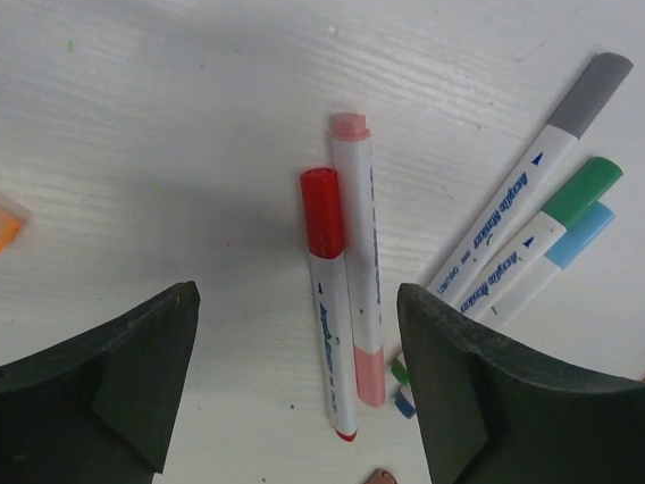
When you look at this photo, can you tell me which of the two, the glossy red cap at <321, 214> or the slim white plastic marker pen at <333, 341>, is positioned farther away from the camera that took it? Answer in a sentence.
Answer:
Depth comparison of the glossy red cap at <321, 214> and the slim white plastic marker pen at <333, 341>: the farther is the slim white plastic marker pen.
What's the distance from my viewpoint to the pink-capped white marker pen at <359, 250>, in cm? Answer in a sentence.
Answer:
The distance between the lens and the pink-capped white marker pen at <359, 250> is 16.5 centimeters.
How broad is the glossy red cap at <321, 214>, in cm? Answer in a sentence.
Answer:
Edge to edge, the glossy red cap at <321, 214> spans 1.3 centimeters.
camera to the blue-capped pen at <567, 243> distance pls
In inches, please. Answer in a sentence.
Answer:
Seen from the camera, the blue-capped pen at <567, 243> lies at a depth of 7.1 inches.
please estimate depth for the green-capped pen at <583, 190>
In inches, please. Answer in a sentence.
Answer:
The green-capped pen at <583, 190> sits 6.8 inches from the camera.
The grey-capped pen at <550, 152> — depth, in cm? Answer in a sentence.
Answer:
Relative to the camera, the grey-capped pen at <550, 152> sits at a depth of 16.3 centimeters.
